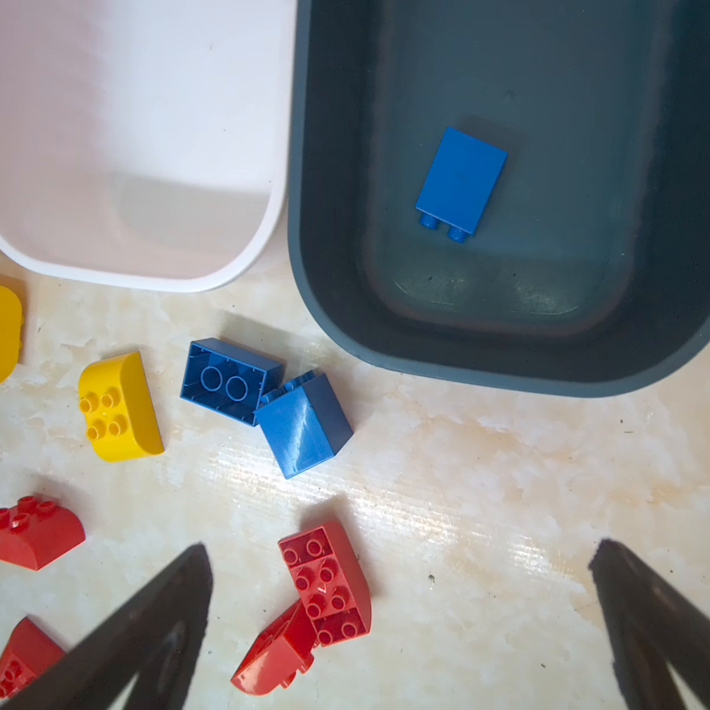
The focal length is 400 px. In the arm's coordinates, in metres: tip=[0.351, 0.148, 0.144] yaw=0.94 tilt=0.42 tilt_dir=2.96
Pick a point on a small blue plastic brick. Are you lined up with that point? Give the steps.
Small blue plastic brick: at (300, 415)
Spot straight below the gripper: (442, 414)
Gap right in the picture ≈ -0.070 m
Gap up in the picture ≈ 0.004 m
Picture right, in the arm's axes = (cos(yaw), sin(yaw)) = (cos(0.94), sin(0.94)) = (0.590, 0.808)
Picture up, in the arm's axes = (-sin(yaw), cos(yaw)) = (-0.808, 0.590)
Move = gap right × picture right + gap up × picture up = -0.070 × (0.590, 0.808) + 0.004 × (-0.808, 0.590) = (-0.045, -0.054) m
Target = tip + move = (0.351, 0.148) + (-0.045, -0.054) = (0.306, 0.094) m
Length of the move = √((-0.045)² + (-0.054)²) = 0.070 m
Lined up (within 0.02 m)? 0.070 ≥ 0.02, so no
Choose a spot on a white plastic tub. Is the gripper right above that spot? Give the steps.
White plastic tub: at (122, 105)
Spot straight below the gripper: (442, 414)
Gap right in the picture ≈ -0.190 m
Gap up in the picture ≈ 0.166 m
Picture right, in the arm's axes = (cos(yaw), sin(yaw)) = (cos(0.94), sin(0.94)) = (0.590, 0.808)
Picture up, in the arm's axes = (-sin(yaw), cos(yaw)) = (-0.808, 0.590)
Move = gap right × picture right + gap up × picture up = -0.190 × (0.590, 0.808) + 0.166 × (-0.808, 0.590) = (-0.246, -0.056) m
Target = tip + move = (0.351, 0.148) + (-0.246, -0.056) = (0.105, 0.092) m
Length of the move = √((-0.246)² + (-0.056)²) = 0.252 m
Lined up (within 0.02 m)? 0.252 ≥ 0.02, so no
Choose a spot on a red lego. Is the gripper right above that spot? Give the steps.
Red lego: at (28, 533)
Spot straight below the gripper: (442, 414)
Gap right in the picture ≈ -0.260 m
Gap up in the picture ≈ -0.080 m
Picture right, in the arm's axes = (cos(yaw), sin(yaw)) = (cos(0.94), sin(0.94)) = (0.590, 0.808)
Picture up, in the arm's axes = (-sin(yaw), cos(yaw)) = (-0.808, 0.590)
Move = gap right × picture right + gap up × picture up = -0.260 × (0.590, 0.808) + (-0.080) × (-0.808, 0.590) = (-0.089, -0.257) m
Target = tip + move = (0.351, 0.148) + (-0.089, -0.257) = (0.262, -0.109) m
Length of the move = √((-0.089)² + (-0.257)²) = 0.272 m
Lined up (within 0.02 m)? 0.272 ≥ 0.02, so no
